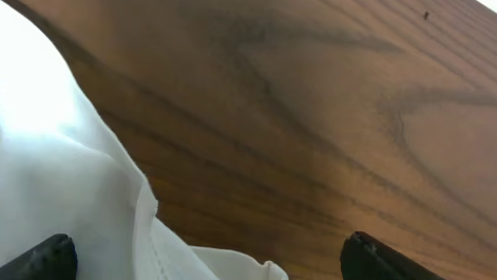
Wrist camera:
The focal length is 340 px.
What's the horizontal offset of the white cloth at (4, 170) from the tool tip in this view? 0.057m to the left
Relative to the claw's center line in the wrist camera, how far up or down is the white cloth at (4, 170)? 0.020m up
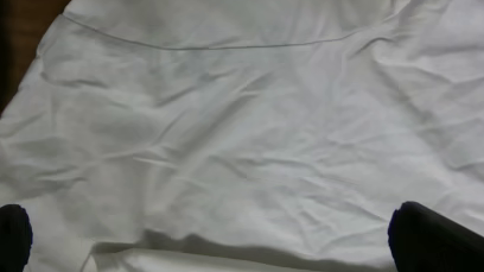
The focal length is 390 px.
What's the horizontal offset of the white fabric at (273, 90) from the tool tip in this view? 0.040m to the right
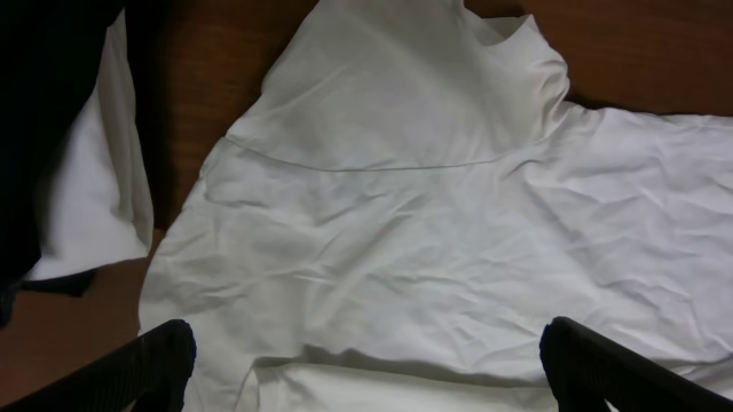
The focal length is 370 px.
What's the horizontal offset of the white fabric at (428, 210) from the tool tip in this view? 0.040m to the right
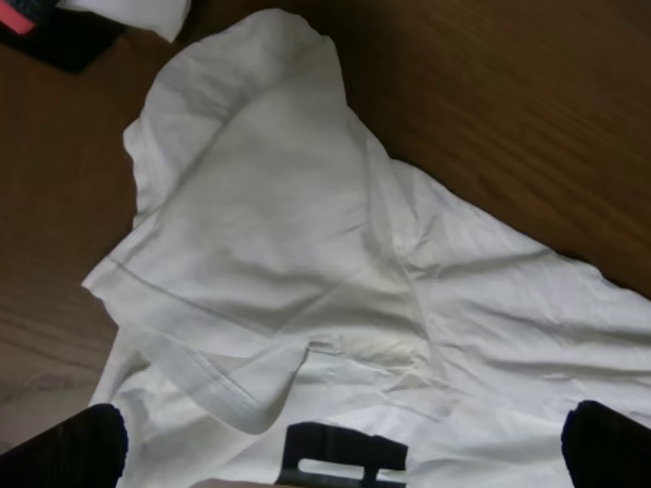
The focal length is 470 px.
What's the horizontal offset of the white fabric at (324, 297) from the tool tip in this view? 0.013m to the left
